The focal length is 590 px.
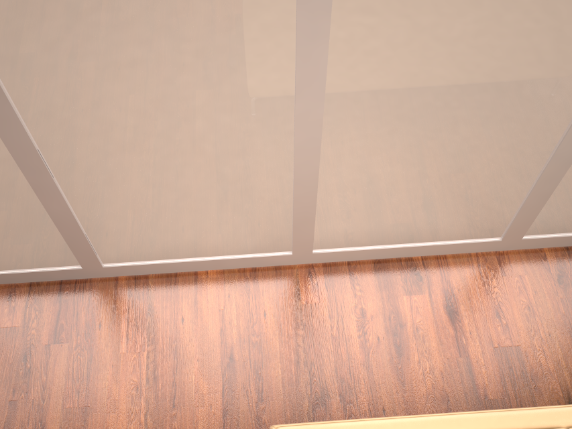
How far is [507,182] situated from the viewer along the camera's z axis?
8.31 feet

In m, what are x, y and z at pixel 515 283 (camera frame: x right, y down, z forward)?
(1.13, 0.34, 2.92)

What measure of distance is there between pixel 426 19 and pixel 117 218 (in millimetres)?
1448

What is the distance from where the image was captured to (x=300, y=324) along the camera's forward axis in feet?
9.18

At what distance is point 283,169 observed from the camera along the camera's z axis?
2344mm

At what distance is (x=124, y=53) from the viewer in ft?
6.01

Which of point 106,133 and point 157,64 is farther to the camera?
point 106,133

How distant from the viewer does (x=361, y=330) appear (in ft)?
9.11

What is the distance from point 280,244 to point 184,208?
0.53 m

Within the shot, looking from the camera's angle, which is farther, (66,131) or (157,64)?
(66,131)

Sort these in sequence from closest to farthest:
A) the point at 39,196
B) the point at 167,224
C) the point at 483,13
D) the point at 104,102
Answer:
the point at 483,13 < the point at 104,102 < the point at 39,196 < the point at 167,224

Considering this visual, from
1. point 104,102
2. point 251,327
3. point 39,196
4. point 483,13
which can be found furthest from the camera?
point 251,327

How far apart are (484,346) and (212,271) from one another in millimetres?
1353

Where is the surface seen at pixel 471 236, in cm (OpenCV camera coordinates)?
(89, 11, 287)

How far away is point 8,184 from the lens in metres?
2.28

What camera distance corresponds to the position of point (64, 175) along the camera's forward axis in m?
2.27

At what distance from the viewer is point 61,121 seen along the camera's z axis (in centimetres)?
204

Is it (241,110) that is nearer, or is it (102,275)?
(241,110)

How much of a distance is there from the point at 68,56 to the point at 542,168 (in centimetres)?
183

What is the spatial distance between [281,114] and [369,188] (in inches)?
22.8

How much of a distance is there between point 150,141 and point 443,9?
41.4 inches

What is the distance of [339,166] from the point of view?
2.35 meters

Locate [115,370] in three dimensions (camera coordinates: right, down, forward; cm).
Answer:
(-80, 72, 266)
